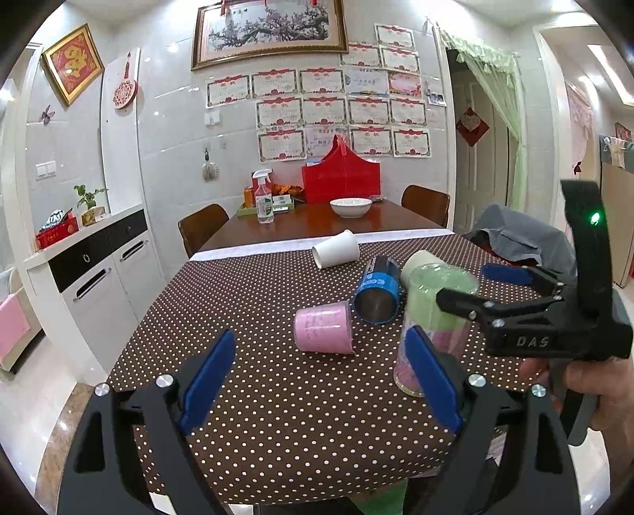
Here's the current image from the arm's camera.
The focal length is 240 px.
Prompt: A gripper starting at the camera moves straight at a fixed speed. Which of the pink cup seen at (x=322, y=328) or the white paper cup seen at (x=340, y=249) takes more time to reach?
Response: The white paper cup

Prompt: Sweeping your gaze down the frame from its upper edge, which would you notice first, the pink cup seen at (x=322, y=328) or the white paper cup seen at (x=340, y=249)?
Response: The white paper cup

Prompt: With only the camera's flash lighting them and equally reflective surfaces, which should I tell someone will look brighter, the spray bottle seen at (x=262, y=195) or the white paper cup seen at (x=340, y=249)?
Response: The white paper cup

